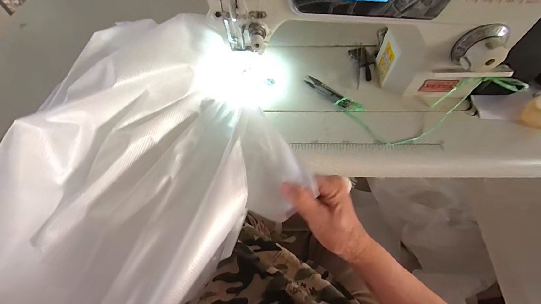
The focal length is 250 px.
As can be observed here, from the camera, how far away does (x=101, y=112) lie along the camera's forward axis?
0.332 m

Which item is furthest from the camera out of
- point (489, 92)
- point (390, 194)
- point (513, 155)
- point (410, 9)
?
point (390, 194)

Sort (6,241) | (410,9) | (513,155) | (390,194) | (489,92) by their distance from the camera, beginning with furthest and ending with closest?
1. (390,194)
2. (489,92)
3. (513,155)
4. (410,9)
5. (6,241)

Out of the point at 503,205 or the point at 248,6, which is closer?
the point at 248,6

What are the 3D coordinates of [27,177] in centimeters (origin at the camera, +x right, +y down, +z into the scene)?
(-27.5, 2.9, 27.9)

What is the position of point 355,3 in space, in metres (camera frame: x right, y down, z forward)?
(0.106, -0.185, 0.307)

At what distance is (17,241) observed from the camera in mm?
256

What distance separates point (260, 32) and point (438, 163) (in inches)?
12.80

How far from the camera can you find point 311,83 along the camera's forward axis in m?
0.448

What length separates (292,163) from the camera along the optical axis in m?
0.292

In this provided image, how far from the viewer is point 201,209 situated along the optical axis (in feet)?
0.912

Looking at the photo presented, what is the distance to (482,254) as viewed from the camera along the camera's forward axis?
1.894 feet

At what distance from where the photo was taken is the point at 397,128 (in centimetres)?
39.9

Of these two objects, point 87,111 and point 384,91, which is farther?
point 384,91

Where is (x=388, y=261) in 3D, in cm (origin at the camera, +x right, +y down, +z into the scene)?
(13.2, 12.2, 27.6)

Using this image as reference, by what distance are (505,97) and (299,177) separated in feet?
1.363

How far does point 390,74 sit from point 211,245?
0.384 meters

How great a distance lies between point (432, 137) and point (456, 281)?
498 millimetres

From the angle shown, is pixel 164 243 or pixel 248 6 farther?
pixel 248 6

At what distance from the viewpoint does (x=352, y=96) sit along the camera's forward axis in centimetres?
43.2

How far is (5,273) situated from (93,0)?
0.658 metres

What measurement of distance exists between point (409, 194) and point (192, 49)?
78.5cm

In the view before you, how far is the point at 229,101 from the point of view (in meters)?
0.400
